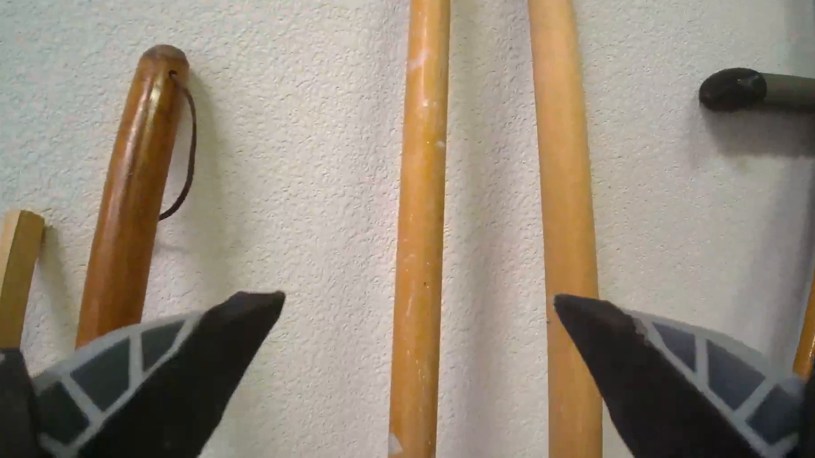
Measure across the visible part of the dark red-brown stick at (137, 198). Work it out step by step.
Actual size ≈ 3.0 cm
Opposite edges: (103, 192), (161, 203)
Size in the image = sqrt((161 - 103)^2 + (203 - 192)^2) = 59 px
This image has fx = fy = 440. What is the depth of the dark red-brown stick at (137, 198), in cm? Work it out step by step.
Distance = focal length * actual size / size in the image = 440 * 3.0 / 59 = 22.4 cm
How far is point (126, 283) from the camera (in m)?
0.203
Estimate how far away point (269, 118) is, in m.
0.285
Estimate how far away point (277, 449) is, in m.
0.293
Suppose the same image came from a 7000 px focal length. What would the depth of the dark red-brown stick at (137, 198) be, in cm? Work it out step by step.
Distance = focal length * actual size / size in the image = 7000 * 3.0 / 59 = 355.9 cm
